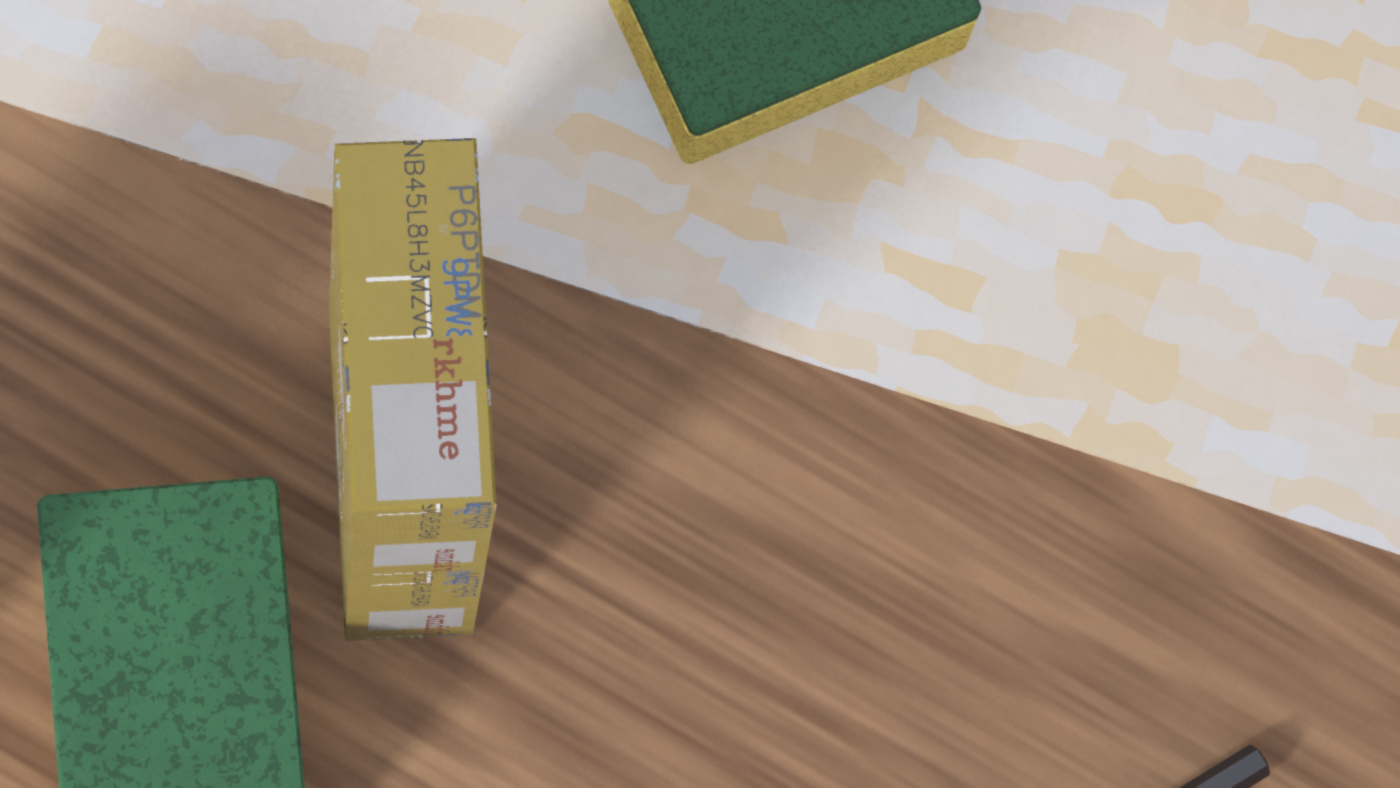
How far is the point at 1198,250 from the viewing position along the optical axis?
158.8 cm

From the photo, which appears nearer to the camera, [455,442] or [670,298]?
[455,442]

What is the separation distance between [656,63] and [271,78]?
10.7 cm

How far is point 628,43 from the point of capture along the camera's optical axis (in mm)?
1585

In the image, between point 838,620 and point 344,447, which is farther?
point 838,620

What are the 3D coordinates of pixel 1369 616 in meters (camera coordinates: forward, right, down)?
(1.571, 0.182, 0.060)

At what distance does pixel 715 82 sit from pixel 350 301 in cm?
19.7

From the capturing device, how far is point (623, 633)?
5.104ft

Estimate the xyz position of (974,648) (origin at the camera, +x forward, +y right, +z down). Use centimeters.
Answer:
(156.1, 7.4, 6.9)

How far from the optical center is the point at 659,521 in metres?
1.563

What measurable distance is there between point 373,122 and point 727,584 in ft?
0.522

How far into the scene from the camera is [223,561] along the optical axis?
151.2 cm

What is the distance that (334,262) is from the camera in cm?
146.0

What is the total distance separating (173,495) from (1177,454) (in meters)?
0.274

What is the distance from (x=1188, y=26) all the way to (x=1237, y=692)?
18.6 cm

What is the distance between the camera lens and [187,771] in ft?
4.921

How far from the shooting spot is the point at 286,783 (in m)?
1.501

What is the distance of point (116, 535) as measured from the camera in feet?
4.960

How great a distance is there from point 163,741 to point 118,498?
2.57 inches

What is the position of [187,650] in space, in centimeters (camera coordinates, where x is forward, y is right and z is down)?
(150.7, -13.3, 6.7)

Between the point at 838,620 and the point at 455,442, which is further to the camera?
the point at 838,620
